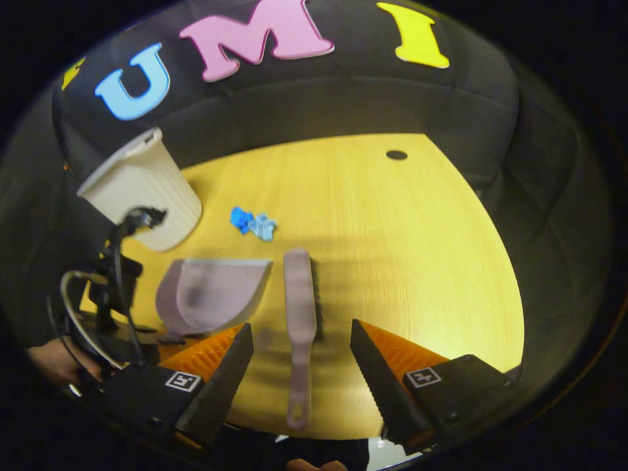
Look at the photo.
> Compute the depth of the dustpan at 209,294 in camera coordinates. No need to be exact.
Approximately 31 centimeters
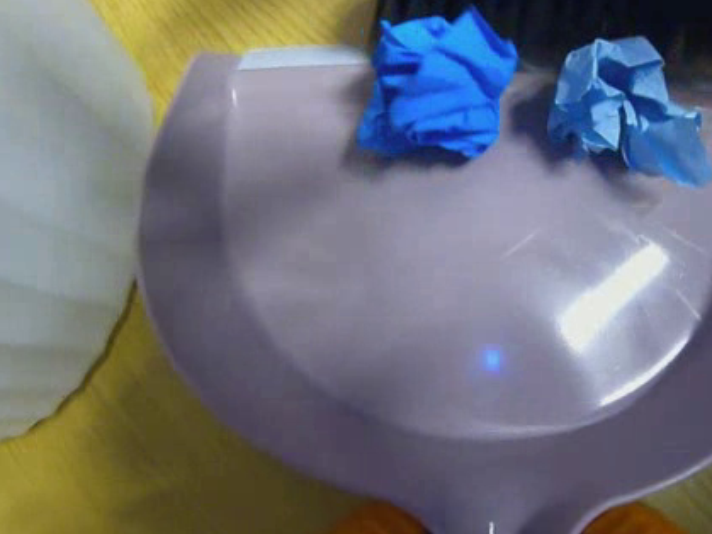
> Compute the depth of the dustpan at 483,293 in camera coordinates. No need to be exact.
Approximately 15 centimeters
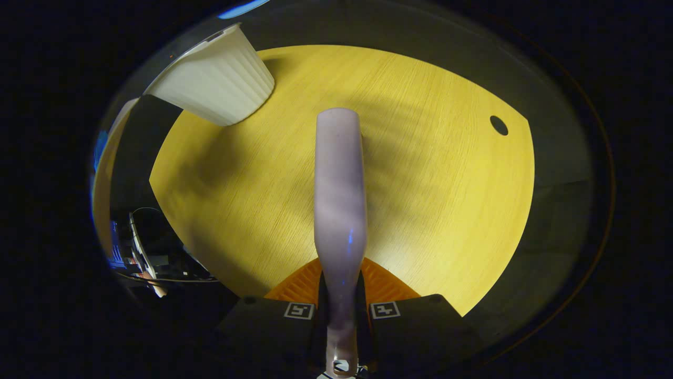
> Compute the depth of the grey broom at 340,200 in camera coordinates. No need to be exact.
Approximately 9 centimeters
